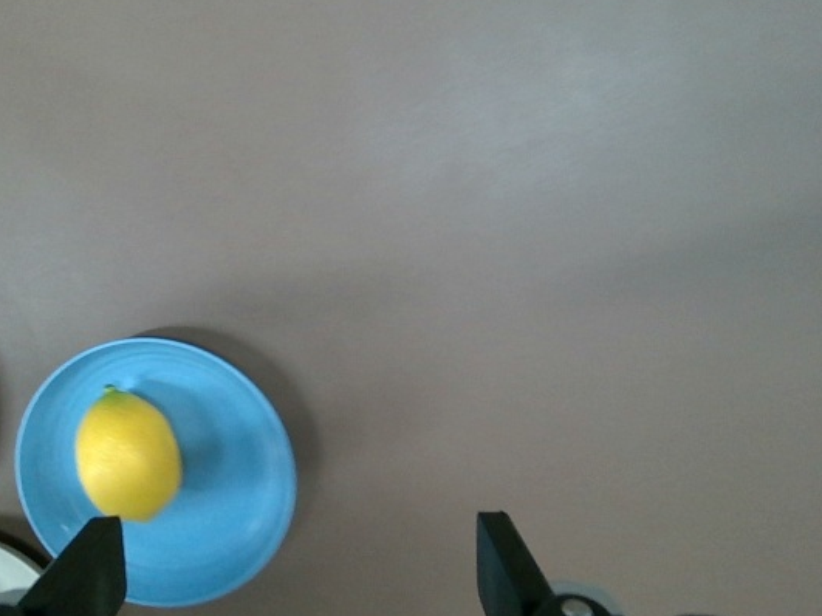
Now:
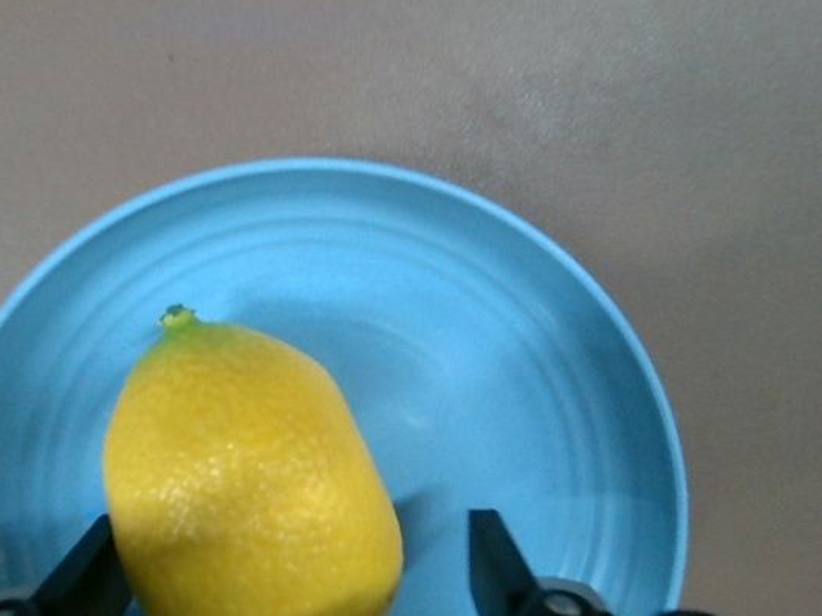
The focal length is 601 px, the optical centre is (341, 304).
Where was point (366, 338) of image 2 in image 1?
[178, 397]
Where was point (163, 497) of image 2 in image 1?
[90, 447]
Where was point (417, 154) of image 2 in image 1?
[207, 328]
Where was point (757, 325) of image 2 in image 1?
[342, 409]
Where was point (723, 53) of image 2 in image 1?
[330, 301]
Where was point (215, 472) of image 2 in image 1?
[106, 441]
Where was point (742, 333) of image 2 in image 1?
[335, 411]
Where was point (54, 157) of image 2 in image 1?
[72, 315]
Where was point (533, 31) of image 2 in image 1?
[255, 286]
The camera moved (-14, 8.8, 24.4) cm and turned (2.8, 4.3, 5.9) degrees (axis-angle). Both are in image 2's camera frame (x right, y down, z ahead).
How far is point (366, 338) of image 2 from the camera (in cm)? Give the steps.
In image 1: (178, 397)
Lens distortion: small
With the camera's turn undone = (178, 397) rotated by (-2.8, -4.3, -5.9) degrees = (139, 449)
Parallax in x = 139 - 366 = -227 px
Pixels from centre = 139 - 341 = -202 px
Depth = (focal length × move right - pixels from centre × move ahead) / parallax = (601 × (-14) - (-202) × 24.4) / (-227) = (-8414 - (-4928.8)) / (-227) = -3485.2 / (-227) = 15.4 cm
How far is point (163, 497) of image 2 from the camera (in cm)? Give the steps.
In image 1: (90, 447)
Lens distortion: small
With the camera's turn undone = (90, 447) rotated by (-2.8, -4.3, -5.9) degrees = (50, 513)
Parallax in x = 50 - 163 = -113 px
Pixels from centre = 50 - 341 = -291 px
Depth = (focal length × move right - pixels from centre × move ahead) / parallax = (601 × (-14) - (-291) × 24.4) / (-113) = (-8414 - (-7100.4)) / (-113) = -1313.6 / (-113) = 11.6 cm
